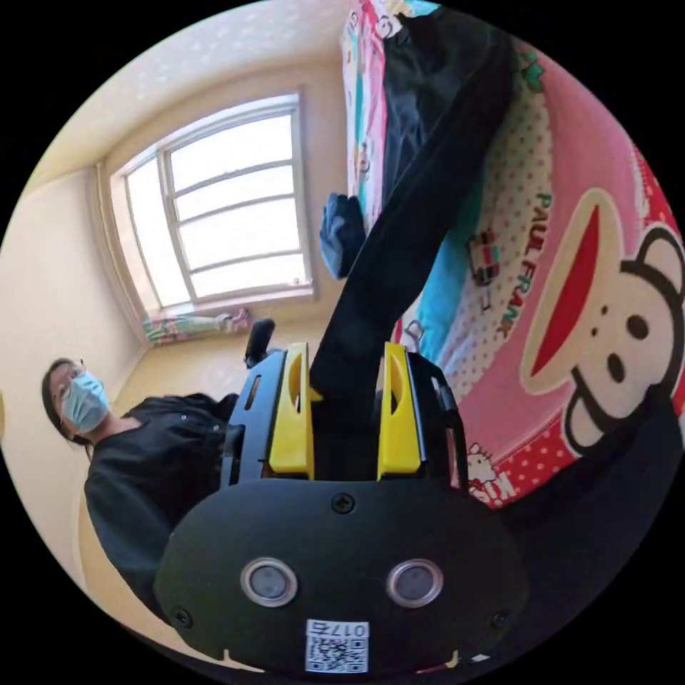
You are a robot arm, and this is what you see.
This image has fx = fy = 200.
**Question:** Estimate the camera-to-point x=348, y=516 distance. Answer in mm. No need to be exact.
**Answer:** 41

